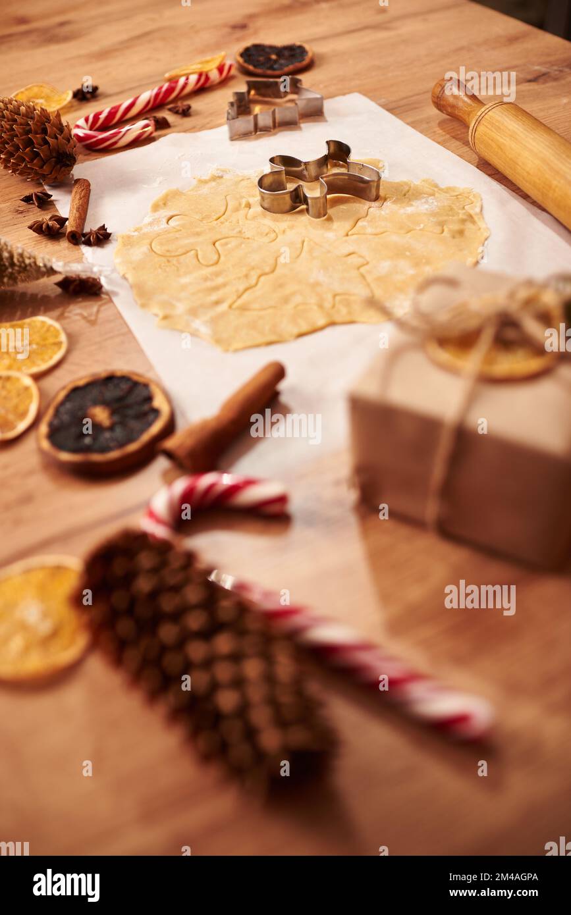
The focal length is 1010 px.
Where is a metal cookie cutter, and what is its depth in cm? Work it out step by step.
Pixel: (314, 172)
Edge pixels: (258, 189), (380, 172)
Apparent size = sqrt((380 - 258)^2 + (189 - 172)^2) = 123 px
Actual size ≈ 7.5 cm
Distance from the camera = focal length * actual size / apparent size = 1010 * 7.5 / 123 = 61.6 cm
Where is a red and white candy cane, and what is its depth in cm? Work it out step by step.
Pixel: (317, 626)
Edge pixels: (171, 483), (476, 738)
Apparent size = sqrt((476 - 171)^2 + (738 - 483)^2) = 398 px
Actual size ≈ 15.0 cm
Distance from the camera = focal length * actual size / apparent size = 1010 * 15.0 / 398 = 38.1 cm
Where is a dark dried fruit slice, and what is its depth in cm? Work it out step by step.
Pixel: (105, 422)
Edge pixels: (39, 441), (170, 405)
Apparent size = sqrt((170 - 39)^2 + (441 - 405)^2) = 136 px
Actual size ≈ 6.2 cm
Distance from the camera = focal length * actual size / apparent size = 1010 * 6.2 / 136 = 46.0 cm
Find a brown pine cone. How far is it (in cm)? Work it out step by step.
Pixel: (206, 659)
Edge pixels: (98, 547), (316, 772)
Apparent size = sqrt((316 - 98)^2 + (772 - 547)^2) = 313 px
Actual size ≈ 11.1 cm
Distance from the camera = focal length * actual size / apparent size = 1010 * 11.1 / 313 = 35.8 cm
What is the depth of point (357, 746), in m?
0.366
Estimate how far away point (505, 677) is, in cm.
37.9
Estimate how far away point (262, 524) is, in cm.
43.2
